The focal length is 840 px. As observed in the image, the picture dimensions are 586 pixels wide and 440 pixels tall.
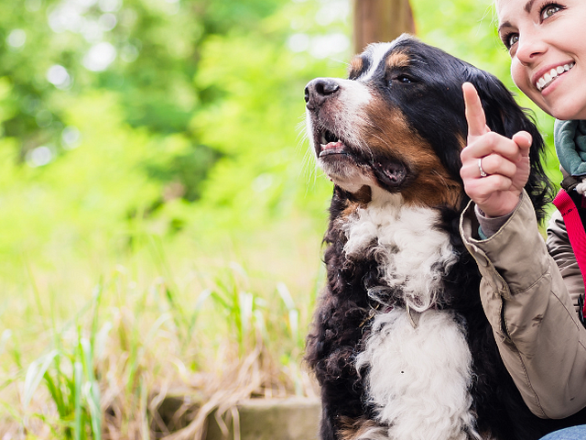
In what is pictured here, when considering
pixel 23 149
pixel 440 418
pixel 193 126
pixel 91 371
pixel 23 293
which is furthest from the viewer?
pixel 23 149

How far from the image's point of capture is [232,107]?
10.3m

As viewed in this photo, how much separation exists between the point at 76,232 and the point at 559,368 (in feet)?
19.3

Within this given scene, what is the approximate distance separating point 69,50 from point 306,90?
14801 mm

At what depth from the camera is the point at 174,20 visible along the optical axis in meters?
17.0

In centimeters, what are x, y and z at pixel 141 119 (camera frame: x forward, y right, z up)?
(1644, -279, 189)

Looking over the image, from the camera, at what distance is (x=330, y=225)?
215 centimetres

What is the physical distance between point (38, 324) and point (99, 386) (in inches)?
33.3

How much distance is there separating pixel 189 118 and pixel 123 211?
19.8 ft

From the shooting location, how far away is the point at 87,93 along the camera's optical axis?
44.7 ft

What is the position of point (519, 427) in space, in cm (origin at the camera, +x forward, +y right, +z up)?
(183, 51, -47)

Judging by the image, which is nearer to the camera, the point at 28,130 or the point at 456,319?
the point at 456,319

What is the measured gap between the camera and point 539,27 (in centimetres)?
173

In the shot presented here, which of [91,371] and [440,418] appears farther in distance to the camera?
[91,371]

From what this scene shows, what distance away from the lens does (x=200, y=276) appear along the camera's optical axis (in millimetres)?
3782

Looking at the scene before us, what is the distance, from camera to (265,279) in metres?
3.97

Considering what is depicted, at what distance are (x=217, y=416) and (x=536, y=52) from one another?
1.87 meters

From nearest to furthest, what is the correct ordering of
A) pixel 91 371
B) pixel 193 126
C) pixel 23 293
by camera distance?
pixel 91 371, pixel 23 293, pixel 193 126

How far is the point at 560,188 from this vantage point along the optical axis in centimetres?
201

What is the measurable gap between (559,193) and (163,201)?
11.6m

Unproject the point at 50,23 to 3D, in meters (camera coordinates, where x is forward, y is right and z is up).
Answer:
(16.18, -4.34, 3.58)

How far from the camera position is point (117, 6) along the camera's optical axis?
17.2 meters

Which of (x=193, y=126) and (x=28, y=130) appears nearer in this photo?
(x=193, y=126)
